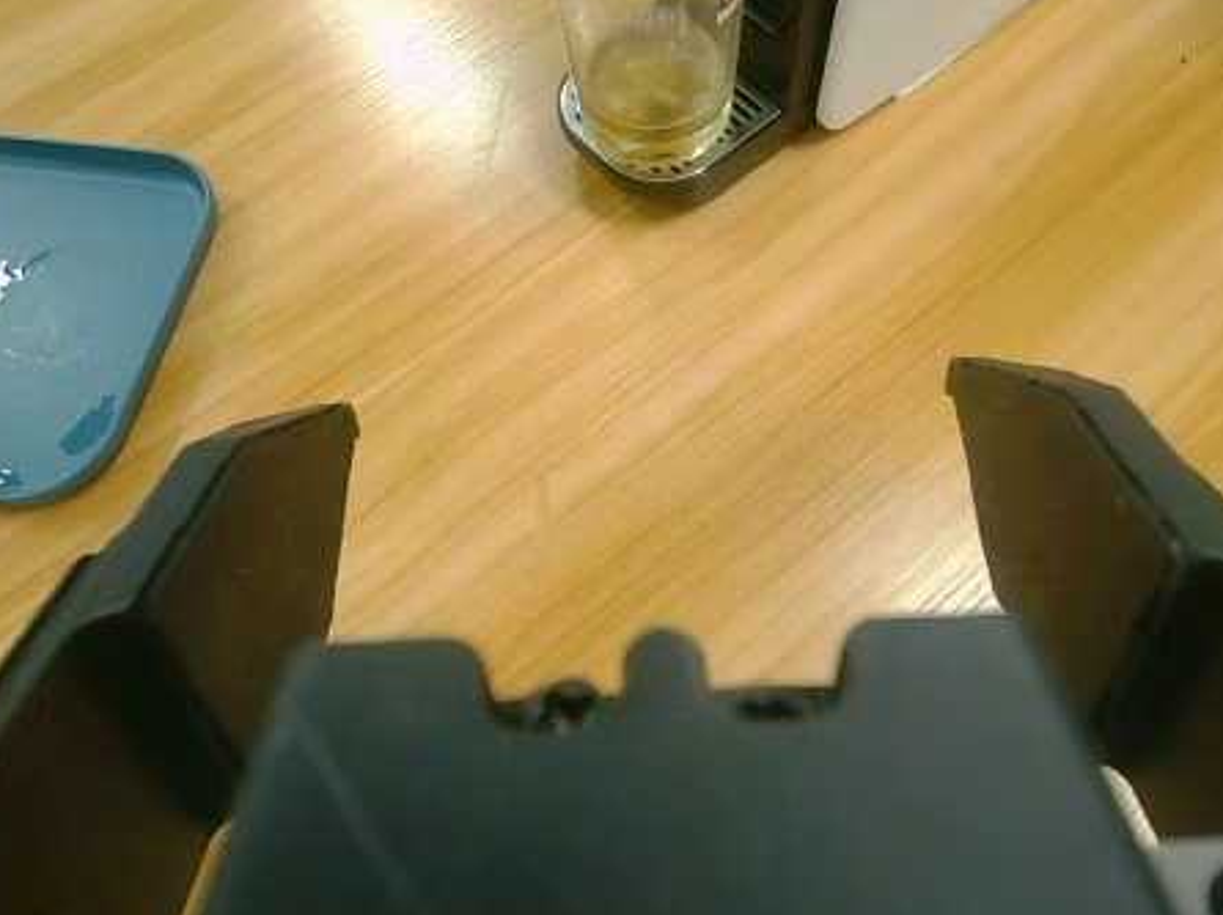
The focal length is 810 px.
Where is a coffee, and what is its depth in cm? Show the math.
Position in the image: (652, 100)
Edges: (584, 95), (729, 81)
Span in pixels = sqrt((729 - 584)**2 + (95 - 81)**2) = 146 px
True span ~ 5.7 cm
Depth = focal length * true span / span in pixels = 810 * 5.7 / 146 = 31.6 cm
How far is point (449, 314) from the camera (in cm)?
34.7
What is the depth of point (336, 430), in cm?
12.0
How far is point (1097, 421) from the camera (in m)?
0.09
